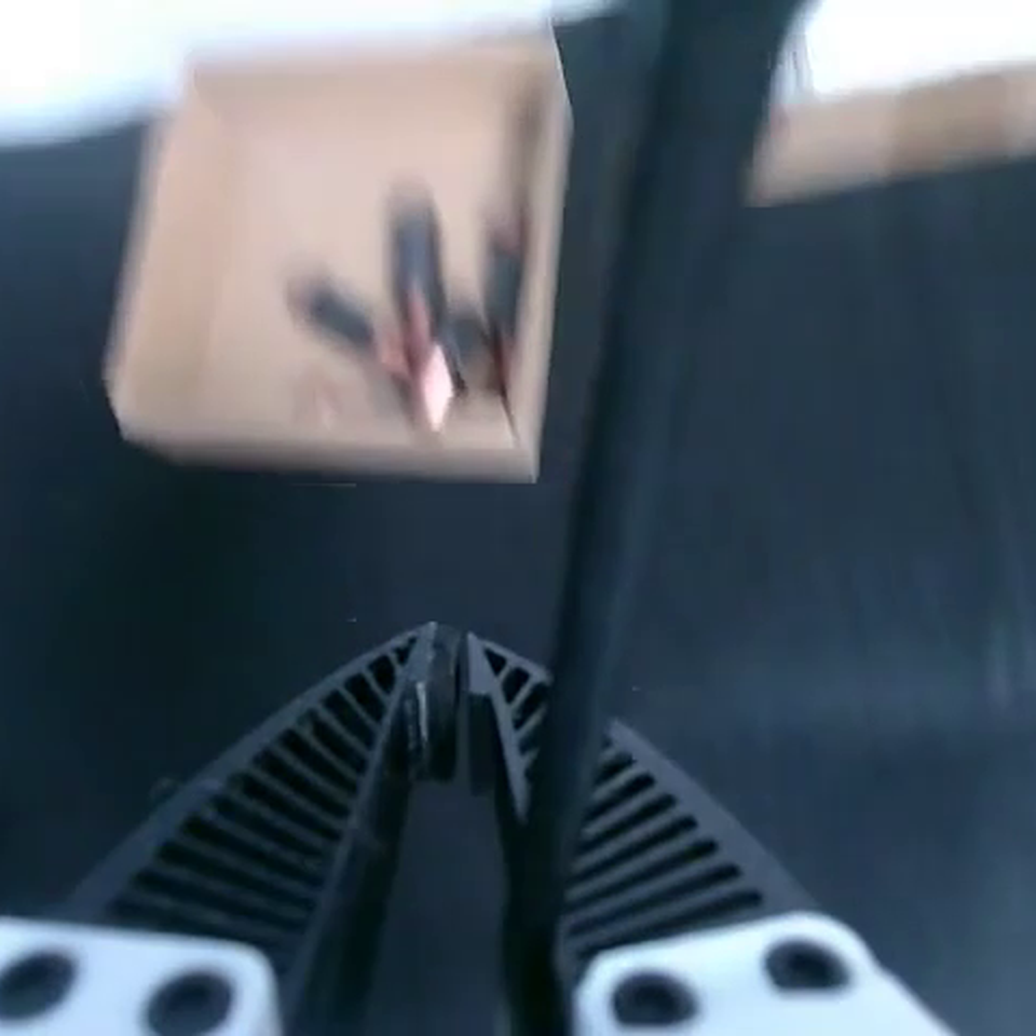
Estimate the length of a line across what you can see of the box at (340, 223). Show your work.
Physical span ≈ 17.2 cm
Opposite edges: (321, 469), (354, 45)
Apparent span = √((354 − 321)² + (469 − 45)²) = 425 px
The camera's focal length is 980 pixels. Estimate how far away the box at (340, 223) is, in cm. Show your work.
Distance = focal length × physical span ÷ apparent span = 980 × 17.2 ÷ 425 = 39.7 cm
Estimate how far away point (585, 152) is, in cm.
40.4
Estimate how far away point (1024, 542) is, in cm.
32.0
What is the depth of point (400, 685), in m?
0.116
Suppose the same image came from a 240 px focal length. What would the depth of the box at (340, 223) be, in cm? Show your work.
Distance = focal length × physical span ÷ apparent span = 240 × 17.2 ÷ 425 = 9.7 cm
